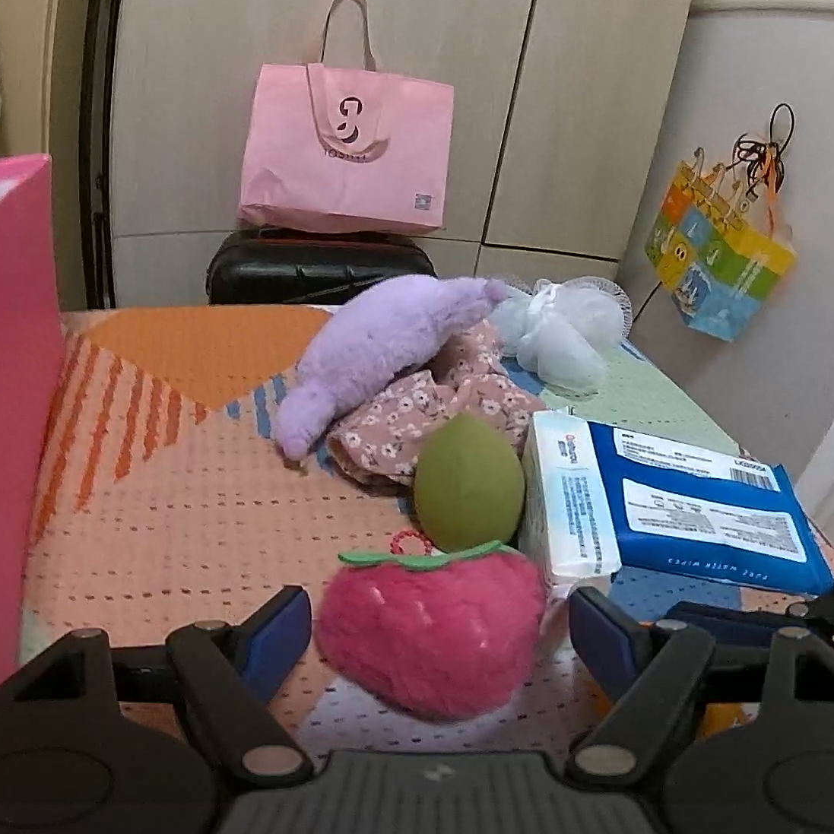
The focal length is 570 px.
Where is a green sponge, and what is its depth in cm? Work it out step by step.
Position in the image: (468, 490)
Edge pixels: (413, 491), (522, 470)
Size in pixels = sqrt((522 - 413)^2 + (491 - 470)^2) = 111 px
Real size: about 3.8 cm
Depth = focal length * real size / size in pixels = 570 * 3.8 / 111 = 19.5 cm
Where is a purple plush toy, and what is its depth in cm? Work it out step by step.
Position in the image: (401, 322)
Edge pixels: (275, 418), (458, 277)
Size in pixels = sqrt((458 - 275)^2 + (418 - 277)^2) = 231 px
Real size: about 9.1 cm
Depth = focal length * real size / size in pixels = 570 * 9.1 / 231 = 22.5 cm
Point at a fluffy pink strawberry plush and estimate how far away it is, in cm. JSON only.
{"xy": [439, 634], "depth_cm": 13.6}
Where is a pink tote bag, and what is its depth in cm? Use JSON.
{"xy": [346, 150], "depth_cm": 74.7}
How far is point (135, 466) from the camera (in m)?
0.204
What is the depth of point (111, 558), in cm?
16.8
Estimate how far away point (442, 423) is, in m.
0.211
